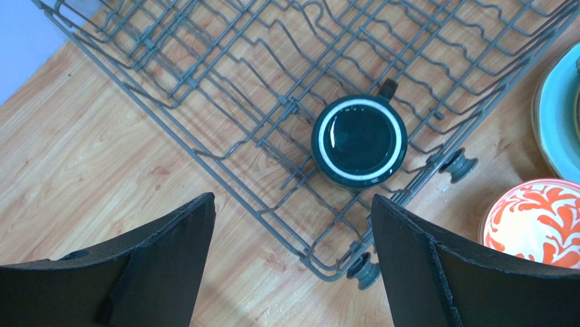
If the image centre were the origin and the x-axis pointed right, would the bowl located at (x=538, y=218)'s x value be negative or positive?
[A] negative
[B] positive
[B] positive

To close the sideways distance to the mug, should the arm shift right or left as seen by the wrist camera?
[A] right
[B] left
[A] right

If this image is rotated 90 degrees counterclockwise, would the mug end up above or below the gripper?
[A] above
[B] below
[A] above

